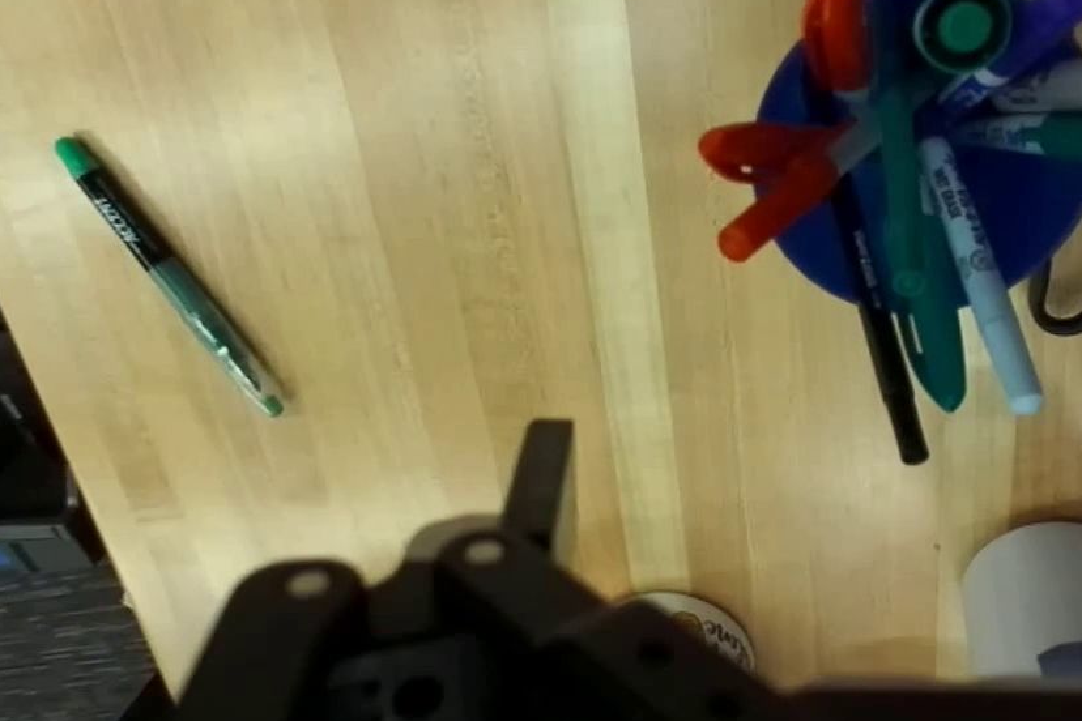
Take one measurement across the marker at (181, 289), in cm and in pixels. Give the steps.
Real size ≈ 13.1 cm
Opposite edges: (62, 137), (279, 413)
Size in the image = √((279 − 62)² + (413 − 137)²) = 351 px
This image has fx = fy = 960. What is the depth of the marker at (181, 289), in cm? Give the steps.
Distance from the camera = focal length × real size / size in the image = 960 × 13.1 / 351 = 35.8 cm
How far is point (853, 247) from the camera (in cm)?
26.3
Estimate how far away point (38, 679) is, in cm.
212.2
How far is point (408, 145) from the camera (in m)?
0.342
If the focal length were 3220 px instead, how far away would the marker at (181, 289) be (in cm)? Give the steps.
Distance from the camera = focal length × real size / size in the image = 3220 × 13.1 / 351 = 120.2 cm
